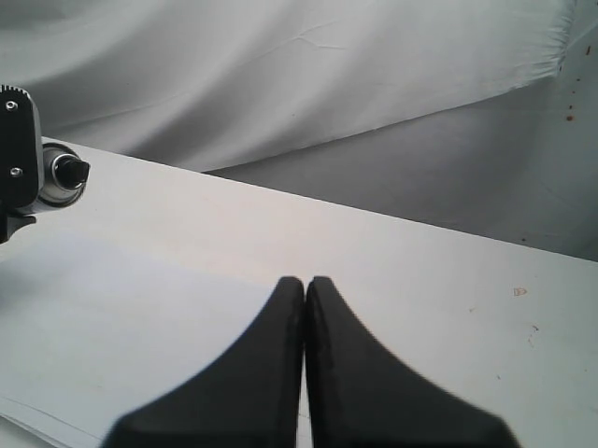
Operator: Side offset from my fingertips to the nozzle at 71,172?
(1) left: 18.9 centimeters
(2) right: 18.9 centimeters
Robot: (1) left: 18.9 centimeters
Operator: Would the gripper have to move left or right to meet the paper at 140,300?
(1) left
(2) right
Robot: (1) left
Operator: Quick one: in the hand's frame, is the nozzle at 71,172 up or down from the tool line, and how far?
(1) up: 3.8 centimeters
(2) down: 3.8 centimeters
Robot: (2) down: 3.8 centimeters
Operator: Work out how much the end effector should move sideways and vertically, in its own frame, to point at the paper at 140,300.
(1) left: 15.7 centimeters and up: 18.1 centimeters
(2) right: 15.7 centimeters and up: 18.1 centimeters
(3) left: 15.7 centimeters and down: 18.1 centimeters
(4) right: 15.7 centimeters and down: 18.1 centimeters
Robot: (3) left: 15.7 centimeters and down: 18.1 centimeters
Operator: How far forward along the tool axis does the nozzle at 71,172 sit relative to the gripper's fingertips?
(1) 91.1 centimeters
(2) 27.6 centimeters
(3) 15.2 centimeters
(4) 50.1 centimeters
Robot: (2) 27.6 centimeters
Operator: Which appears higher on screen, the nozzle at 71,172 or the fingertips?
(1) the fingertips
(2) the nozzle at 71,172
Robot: (2) the nozzle at 71,172
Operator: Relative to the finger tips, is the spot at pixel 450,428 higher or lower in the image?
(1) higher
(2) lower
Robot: (2) lower
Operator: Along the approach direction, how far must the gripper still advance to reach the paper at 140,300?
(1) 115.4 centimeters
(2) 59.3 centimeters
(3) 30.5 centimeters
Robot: (3) 30.5 centimeters
